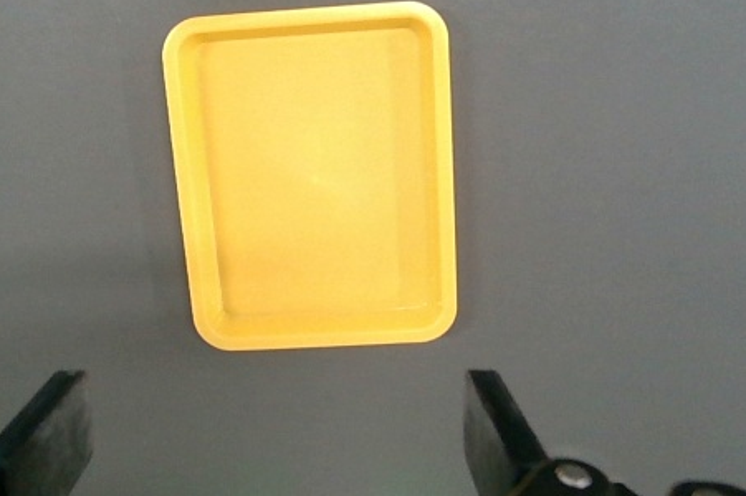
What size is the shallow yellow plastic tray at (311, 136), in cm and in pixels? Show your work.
Physical size ≈ 33.4 cm
Edge pixels: (303, 10), (321, 345)
Size in the image = √((321 - 303)² + (345 - 10)²) = 335 px
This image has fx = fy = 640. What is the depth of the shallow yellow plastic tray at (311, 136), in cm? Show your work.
Distance = focal length · physical size / size in the image = 640 · 33.4 / 335 = 63.8 cm
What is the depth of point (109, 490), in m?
0.732
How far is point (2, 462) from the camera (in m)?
0.115
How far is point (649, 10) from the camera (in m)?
0.595
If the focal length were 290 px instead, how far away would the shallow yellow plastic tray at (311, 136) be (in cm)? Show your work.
Distance = focal length · physical size / size in the image = 290 · 33.4 / 335 = 28.9 cm
